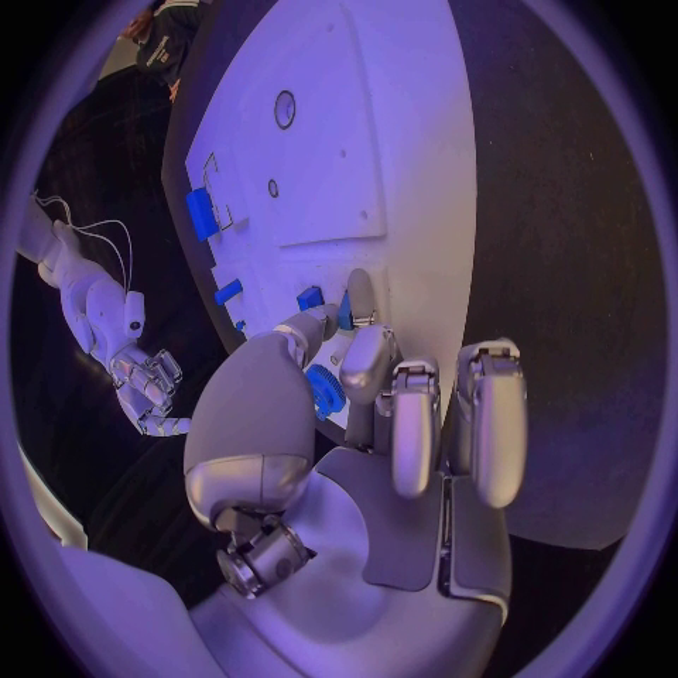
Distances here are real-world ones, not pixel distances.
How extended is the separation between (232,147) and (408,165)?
17.2cm

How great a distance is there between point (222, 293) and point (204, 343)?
888 mm

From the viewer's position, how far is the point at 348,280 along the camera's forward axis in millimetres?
133

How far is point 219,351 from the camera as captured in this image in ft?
3.182

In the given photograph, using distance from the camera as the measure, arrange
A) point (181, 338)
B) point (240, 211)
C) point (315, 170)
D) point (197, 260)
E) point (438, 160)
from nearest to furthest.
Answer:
1. point (438, 160)
2. point (315, 170)
3. point (240, 211)
4. point (197, 260)
5. point (181, 338)

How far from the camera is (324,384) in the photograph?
22.3 centimetres

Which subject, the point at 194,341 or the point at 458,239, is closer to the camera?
the point at 458,239

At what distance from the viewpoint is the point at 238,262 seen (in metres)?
0.235

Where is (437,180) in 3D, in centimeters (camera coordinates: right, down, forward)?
(4.8, -6.5, 7.8)

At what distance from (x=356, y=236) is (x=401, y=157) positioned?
48 millimetres

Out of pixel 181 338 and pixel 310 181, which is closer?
pixel 310 181

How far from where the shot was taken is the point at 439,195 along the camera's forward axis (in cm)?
8.1

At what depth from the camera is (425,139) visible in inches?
2.74

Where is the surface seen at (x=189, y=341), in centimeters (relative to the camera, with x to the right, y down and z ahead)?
(-78.8, 0.2, 81.3)

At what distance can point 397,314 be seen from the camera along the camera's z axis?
0.133 meters

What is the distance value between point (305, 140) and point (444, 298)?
122 mm

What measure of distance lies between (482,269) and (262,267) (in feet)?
0.695

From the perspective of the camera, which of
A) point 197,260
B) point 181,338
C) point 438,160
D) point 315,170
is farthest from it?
point 181,338

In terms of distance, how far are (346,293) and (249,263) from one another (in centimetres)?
15.5

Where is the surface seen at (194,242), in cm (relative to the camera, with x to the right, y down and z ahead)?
(-35.7, -19.0, 36.0)

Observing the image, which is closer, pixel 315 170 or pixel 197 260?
pixel 315 170

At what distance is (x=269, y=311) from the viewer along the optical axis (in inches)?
9.52

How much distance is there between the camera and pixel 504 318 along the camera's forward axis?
0.294 feet
